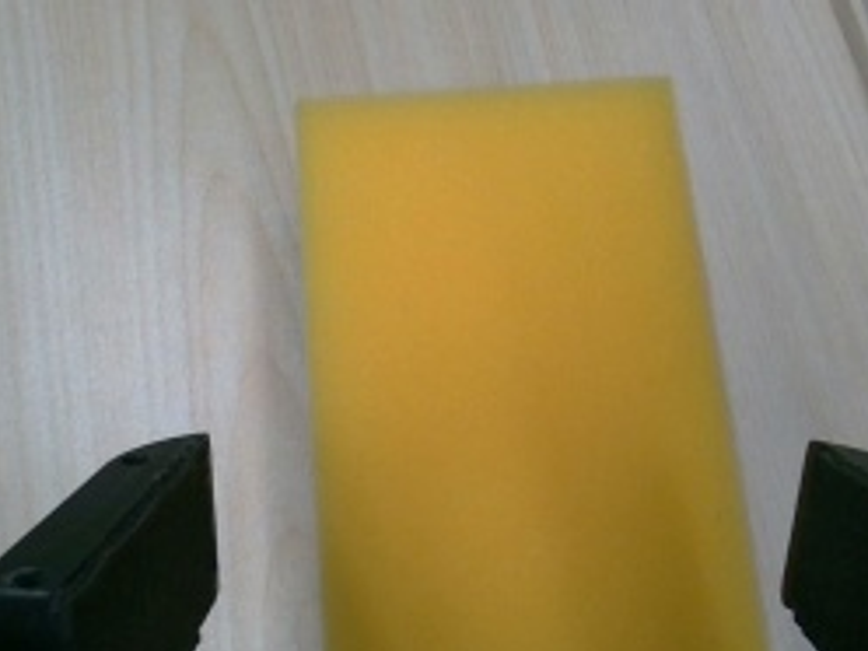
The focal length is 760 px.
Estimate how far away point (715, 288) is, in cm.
16.6
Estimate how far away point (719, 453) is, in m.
0.125
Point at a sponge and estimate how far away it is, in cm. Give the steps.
Position in the image: (537, 551)
Opposite edges: (316, 422), (721, 393)
Size in pixels = √((721 − 316)² + (422 − 393)²) = 406 px
Actual size ≈ 6.7 cm
Depth = focal length × actual size / size in pixels = 760 × 6.7 / 406 = 12.5 cm
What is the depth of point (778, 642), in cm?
15.1
